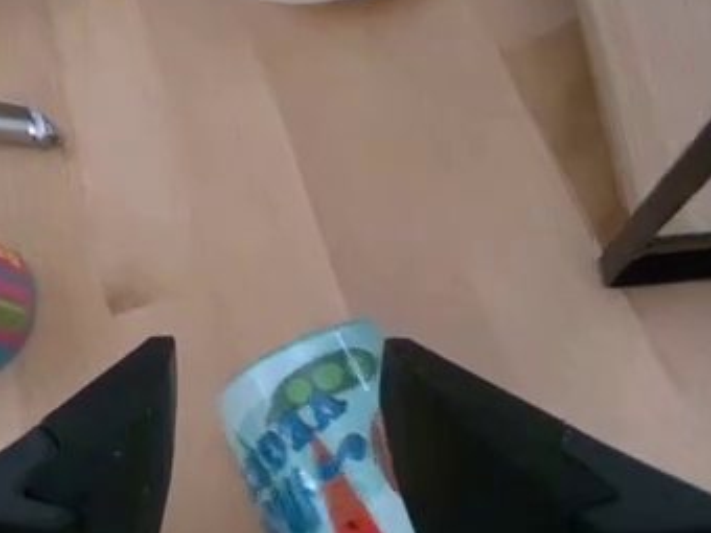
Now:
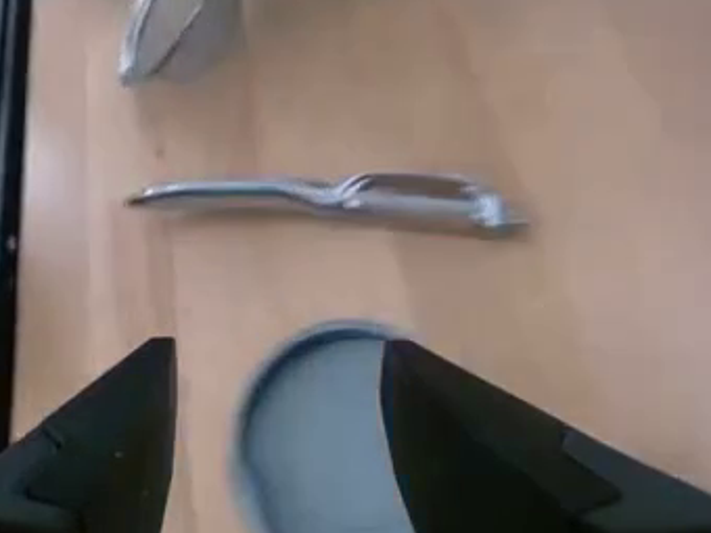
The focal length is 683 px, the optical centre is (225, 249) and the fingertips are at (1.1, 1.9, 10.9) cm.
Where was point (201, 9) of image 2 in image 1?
out of view
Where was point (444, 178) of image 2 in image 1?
[15, 104]
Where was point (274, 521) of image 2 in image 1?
out of view
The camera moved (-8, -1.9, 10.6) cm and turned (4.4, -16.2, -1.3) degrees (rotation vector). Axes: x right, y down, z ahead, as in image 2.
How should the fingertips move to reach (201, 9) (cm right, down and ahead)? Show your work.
Same point in image 1: out of view, so can't triangulate
Depth ≈ 29.8 cm
Right of the camera = (x − centre x) × depth / focal length = (201 − 225) × 29.8 / 683 = -1.0 cm
Down from the camera = (y − centre y) × depth / focal length = (9 − 249) × 29.8 / 683 = -10.5 cm
From the fingertips = (right, down, depth) − fingertips = (-1.0, -10.5, 29.8) − (1.1, 1.9, 10.9) = (-2.1, -12.4, 18.9) cm
Between the fingers? no
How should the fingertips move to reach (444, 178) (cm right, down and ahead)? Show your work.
Same point in image 1: (15, 104)
Lens distortion: small
With the camera's turn undone = (15, 104) rotated by (-4.4, 16.2, 1.3) degrees = (218, 161)
Shift in x = 218 − 444 = -226 px
Pixels from centre = 218 − 225 = -7 px
Depth = (focal length × move right − pixels from centre × move ahead) / shift = (683 × (-8) − (-7) × 10.6) / (-226) = (-5464 − (-74.2)) / (-226) = -5389.8 / (-226) = 23.8 cm
Right of the camera = (x − centre x) × depth / focal length = (444 − 225) × 23.8 / 683 = 7.6 cm
Down from the camera = (y − centre y) × depth / focal length = (178 − 249) × 23.8 / 683 = -2.5 cm
From the fingertips = (right, down, depth) − fingertips = (7.6, -2.5, 23.8) − (1.1, 1.9, 10.9) = (6.5, -4.4, 12.9) cm
Between the fingers? no
